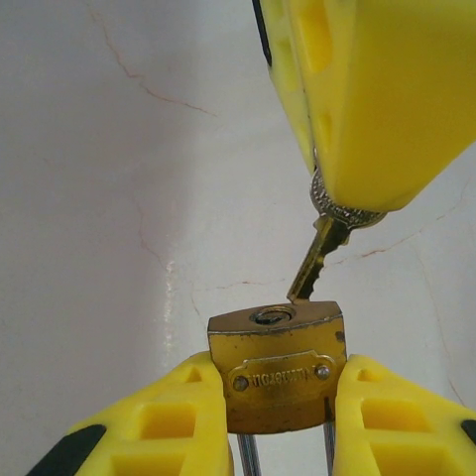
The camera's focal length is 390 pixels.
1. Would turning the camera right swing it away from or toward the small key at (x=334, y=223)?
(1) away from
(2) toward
(2) toward
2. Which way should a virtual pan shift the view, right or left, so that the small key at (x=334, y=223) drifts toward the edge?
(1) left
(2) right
(1) left
